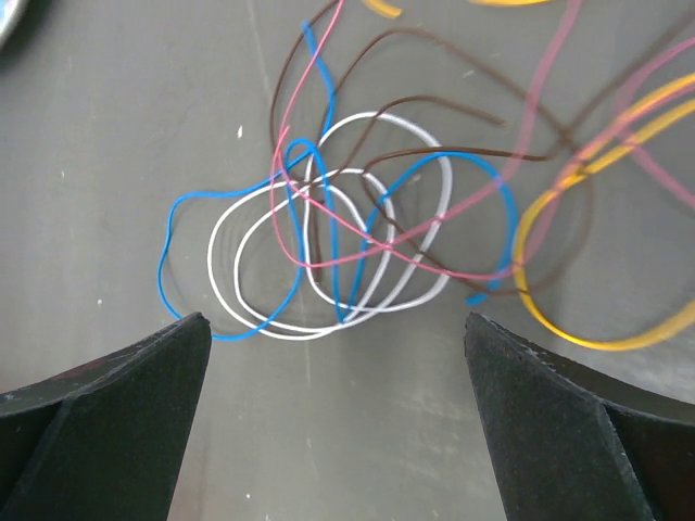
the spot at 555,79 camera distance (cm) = 18.3
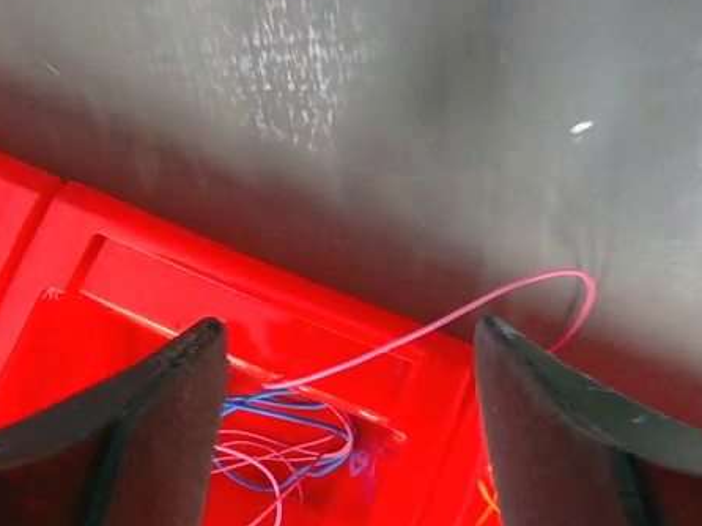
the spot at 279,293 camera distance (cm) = 16.0
